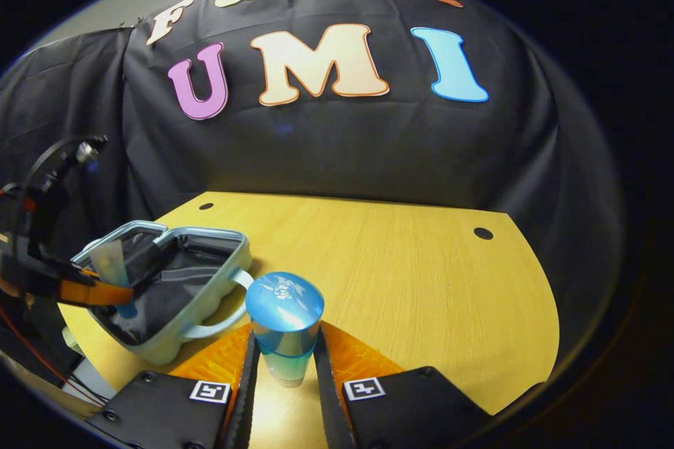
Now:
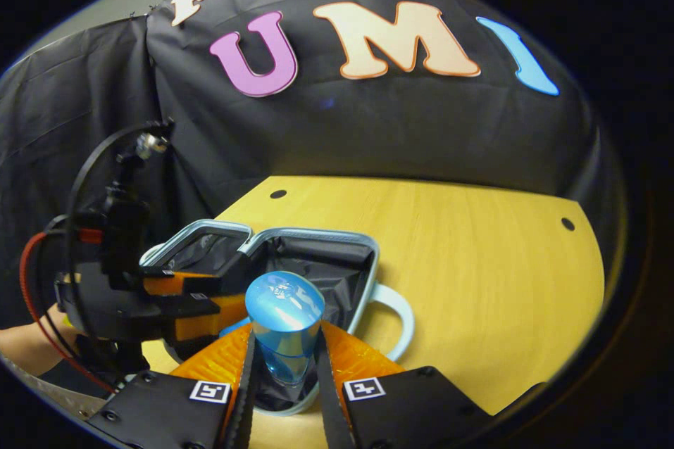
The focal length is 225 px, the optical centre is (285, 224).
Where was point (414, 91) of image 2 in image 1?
[319, 115]
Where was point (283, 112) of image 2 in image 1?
[216, 134]
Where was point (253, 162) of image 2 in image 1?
[192, 178]
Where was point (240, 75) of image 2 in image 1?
[186, 99]
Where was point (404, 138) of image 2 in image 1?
[313, 158]
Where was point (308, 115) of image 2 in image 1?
[233, 138]
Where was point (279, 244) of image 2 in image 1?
[186, 240]
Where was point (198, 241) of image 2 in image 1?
[131, 238]
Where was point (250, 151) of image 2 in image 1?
[189, 167]
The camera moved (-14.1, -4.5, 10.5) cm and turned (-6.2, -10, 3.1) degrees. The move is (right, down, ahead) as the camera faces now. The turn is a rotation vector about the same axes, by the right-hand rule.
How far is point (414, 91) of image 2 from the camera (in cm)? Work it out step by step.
Same point in image 1: (319, 115)
Lens distortion: too large to triangulate
Depth ≈ 40.7 cm
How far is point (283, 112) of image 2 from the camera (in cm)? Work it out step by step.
Same point in image 1: (216, 134)
Lens distortion: too large to triangulate
Depth ≈ 60.9 cm
